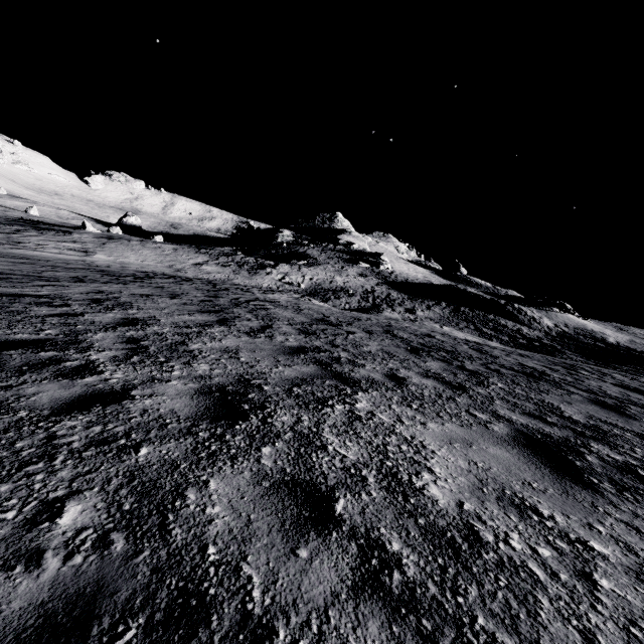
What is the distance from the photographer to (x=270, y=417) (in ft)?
9.03

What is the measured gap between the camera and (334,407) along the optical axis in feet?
10.8

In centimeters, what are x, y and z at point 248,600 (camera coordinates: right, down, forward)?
(-24, 92, 107)

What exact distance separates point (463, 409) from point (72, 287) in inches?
401

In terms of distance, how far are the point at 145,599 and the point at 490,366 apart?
9.14 metres

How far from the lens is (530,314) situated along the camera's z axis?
3241cm

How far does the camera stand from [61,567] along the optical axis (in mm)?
1096

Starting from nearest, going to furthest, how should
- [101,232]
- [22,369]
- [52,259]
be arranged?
[22,369]
[52,259]
[101,232]

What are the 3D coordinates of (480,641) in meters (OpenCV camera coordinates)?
(0.53, 1.07, 1.07)

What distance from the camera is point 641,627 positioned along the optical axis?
4.19ft

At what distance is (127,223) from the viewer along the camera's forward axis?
6906 cm

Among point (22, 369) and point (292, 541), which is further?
point (22, 369)

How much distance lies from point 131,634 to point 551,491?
2.68 m

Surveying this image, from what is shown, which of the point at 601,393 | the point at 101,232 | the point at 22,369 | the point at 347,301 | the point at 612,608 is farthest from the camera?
the point at 101,232

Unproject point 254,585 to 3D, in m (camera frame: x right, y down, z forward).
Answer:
(-0.24, 0.92, 1.13)

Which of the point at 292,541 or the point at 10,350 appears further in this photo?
the point at 10,350

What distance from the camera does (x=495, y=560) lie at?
1.48m

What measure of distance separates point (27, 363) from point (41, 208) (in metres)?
80.1

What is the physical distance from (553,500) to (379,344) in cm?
677

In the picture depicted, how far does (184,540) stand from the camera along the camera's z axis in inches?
50.4

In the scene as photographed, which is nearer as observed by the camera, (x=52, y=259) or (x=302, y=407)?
(x=302, y=407)

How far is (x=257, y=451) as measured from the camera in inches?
83.0

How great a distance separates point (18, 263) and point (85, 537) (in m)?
15.7
